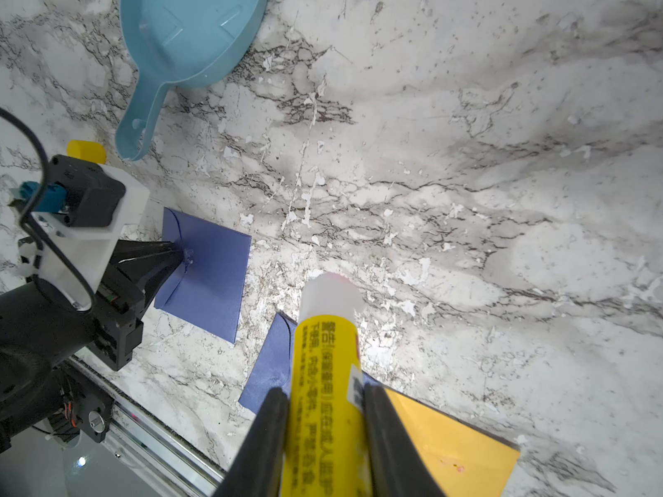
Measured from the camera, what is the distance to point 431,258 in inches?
8.61

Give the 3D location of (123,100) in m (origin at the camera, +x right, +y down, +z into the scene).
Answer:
(-0.225, -0.149, 0.289)

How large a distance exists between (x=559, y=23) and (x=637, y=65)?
4.9 cm

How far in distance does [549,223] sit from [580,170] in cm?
3.4

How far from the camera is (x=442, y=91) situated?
20.0 cm

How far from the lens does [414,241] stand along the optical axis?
220mm

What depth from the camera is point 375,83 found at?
21.3 centimetres

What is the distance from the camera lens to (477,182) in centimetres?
20.2

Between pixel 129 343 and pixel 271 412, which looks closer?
pixel 271 412

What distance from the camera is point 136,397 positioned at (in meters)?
0.352

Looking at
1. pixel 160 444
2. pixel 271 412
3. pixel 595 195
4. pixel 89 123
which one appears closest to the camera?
pixel 271 412

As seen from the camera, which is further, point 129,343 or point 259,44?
point 259,44

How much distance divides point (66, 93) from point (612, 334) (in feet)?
1.840

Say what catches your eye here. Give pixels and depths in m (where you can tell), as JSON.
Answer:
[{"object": "yellow cap", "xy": [87, 151]}, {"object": "glue stick", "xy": [323, 357], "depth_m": 0.081}, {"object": "blue scoop", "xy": [185, 38], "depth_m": 0.253}]

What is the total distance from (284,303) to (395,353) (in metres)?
0.108

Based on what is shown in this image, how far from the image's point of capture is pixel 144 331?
0.329 m

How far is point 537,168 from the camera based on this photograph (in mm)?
191

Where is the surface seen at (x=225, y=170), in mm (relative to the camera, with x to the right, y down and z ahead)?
(-103, -70, 263)
